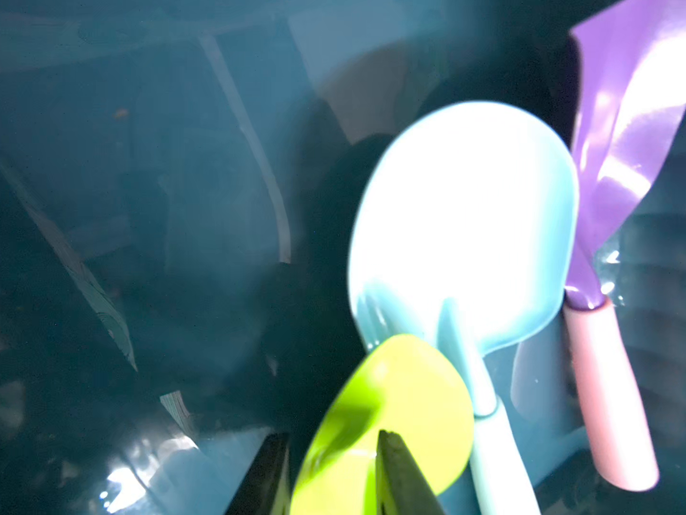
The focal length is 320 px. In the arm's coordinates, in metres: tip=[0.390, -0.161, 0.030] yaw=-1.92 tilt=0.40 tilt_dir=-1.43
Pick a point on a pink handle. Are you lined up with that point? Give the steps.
Pink handle: at (605, 379)
Spot straight below the gripper: (317, 410)
Gap right in the image ~ 0.130 m
Gap up in the image ~ -0.011 m, ignoring height (the point only appears above the landing spot because of the viewpoint)
Image right, in the arm's axes = (cos(yaw), sin(yaw)) = (cos(-1.92), sin(-1.92)) = (-0.342, -0.940)
Image up, in the arm's axes = (-sin(yaw), cos(yaw)) = (0.940, -0.342)
Move = gap right * image right + gap up * image up = 0.130 * (-0.342, -0.940) + (-0.011) * (0.940, -0.342) = (-0.055, -0.118) m
Target = tip + move = (0.390, -0.161) + (-0.055, -0.118) = (0.335, -0.279) m
Distance to move = sqrt((-0.055)**2 + (-0.118)**2) = 0.130 m
Lined up (within 0.02 m)? 0.130 >= 0.02, so no
